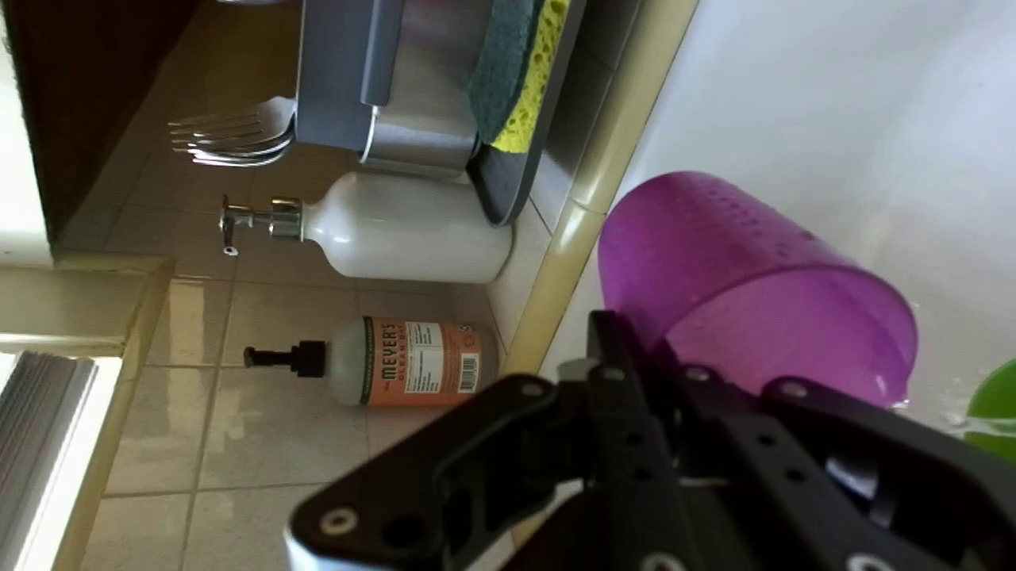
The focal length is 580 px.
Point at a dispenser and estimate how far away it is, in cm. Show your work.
Location: (421, 229)
Edge pixels: (220, 218), (511, 232)
Size in the image = √((511 - 220)² + (232 - 218)²) = 291 px
Actual size ≈ 20.2 cm
Depth = focal length × actual size / size in the image = 580 × 20.2 / 291 = 40.3 cm
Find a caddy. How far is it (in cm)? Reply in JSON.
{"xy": [336, 80], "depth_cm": 32.9}
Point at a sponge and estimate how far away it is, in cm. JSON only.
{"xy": [520, 80], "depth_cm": 27.3}
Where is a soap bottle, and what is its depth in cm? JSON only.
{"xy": [428, 361], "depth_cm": 44.3}
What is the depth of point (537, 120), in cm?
28.4
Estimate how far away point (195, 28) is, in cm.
88.3
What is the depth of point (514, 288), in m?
0.442
